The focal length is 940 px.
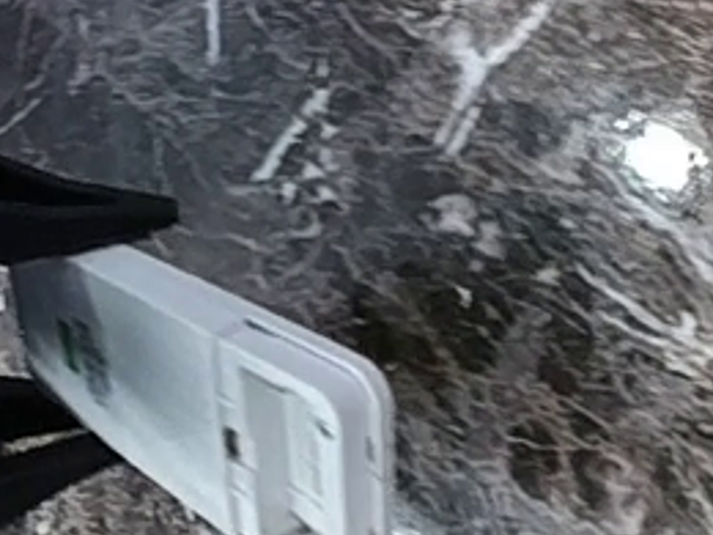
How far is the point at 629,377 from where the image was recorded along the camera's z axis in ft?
0.705

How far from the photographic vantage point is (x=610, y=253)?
224 millimetres

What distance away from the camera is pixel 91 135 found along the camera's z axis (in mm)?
375

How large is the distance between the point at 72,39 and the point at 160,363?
247mm

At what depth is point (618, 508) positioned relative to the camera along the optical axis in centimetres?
21.1

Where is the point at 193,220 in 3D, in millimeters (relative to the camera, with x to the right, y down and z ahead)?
(-57, -16, 324)

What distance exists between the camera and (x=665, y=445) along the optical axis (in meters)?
0.207

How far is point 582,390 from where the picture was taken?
22.2 cm

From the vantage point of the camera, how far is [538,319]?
0.766 feet

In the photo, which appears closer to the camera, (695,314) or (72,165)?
(695,314)

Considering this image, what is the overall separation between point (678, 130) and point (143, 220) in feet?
0.436

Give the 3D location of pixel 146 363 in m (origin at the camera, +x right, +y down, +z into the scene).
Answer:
(-0.047, 0.021, 0.205)

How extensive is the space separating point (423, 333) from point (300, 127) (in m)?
0.084

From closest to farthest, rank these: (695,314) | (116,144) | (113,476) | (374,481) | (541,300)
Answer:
(374,481) < (695,314) < (541,300) < (113,476) < (116,144)

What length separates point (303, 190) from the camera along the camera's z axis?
0.960 ft

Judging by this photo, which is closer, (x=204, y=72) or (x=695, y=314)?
(x=695, y=314)

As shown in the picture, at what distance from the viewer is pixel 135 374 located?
0.211 metres

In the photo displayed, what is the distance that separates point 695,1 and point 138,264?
0.150 metres

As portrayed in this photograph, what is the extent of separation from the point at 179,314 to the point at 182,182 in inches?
5.80

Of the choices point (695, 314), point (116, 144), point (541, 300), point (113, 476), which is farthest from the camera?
point (116, 144)

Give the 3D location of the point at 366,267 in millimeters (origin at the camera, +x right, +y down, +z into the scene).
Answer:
(3, 0, 271)

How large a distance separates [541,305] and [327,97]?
0.103 m

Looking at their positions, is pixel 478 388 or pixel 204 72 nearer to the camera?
pixel 478 388
